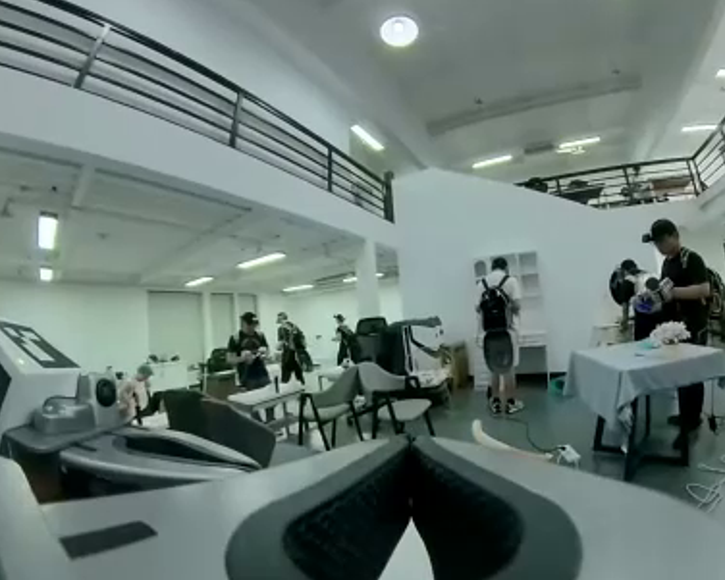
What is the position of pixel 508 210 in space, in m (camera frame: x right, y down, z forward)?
(2.312, -1.293, 4.232)

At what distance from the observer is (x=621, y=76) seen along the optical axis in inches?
173.02

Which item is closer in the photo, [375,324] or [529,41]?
[375,324]

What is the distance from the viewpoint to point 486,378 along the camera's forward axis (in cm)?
391.9

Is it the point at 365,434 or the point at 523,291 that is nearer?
the point at 365,434

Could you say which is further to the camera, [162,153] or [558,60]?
[558,60]

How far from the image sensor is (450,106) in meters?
6.655

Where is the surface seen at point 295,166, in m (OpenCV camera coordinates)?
(-0.924, -1.653, 3.791)

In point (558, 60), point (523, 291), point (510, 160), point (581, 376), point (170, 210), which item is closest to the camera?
point (581, 376)

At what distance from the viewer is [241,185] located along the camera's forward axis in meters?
2.849

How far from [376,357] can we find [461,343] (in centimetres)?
197.3

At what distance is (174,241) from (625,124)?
38.230ft

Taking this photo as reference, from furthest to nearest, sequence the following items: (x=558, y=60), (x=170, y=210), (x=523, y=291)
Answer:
(x=558, y=60) > (x=523, y=291) > (x=170, y=210)

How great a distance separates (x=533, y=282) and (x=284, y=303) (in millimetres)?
5985

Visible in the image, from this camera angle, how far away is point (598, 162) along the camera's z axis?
709.8cm

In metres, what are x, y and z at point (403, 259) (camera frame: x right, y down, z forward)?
(0.756, -0.571, 5.313)

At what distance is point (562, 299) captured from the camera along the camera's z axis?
145.18 inches

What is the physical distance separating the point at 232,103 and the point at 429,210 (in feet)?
11.546

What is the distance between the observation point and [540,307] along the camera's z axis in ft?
12.559

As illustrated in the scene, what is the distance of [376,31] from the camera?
14.764 feet

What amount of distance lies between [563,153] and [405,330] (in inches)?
334.24

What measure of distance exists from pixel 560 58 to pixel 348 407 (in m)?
7.833

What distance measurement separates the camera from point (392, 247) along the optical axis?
5.277 metres
